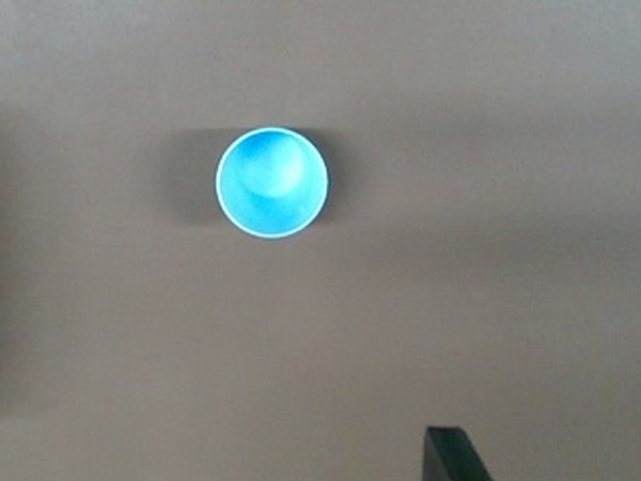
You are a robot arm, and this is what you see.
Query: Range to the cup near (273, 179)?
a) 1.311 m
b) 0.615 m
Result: b
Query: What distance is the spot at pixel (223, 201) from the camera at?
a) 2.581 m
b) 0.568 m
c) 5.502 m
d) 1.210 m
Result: b
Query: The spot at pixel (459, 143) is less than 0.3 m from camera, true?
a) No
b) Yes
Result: a
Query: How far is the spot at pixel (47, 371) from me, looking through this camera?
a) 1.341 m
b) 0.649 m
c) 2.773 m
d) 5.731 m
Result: b
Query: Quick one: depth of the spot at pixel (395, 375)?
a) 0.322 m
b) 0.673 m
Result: b
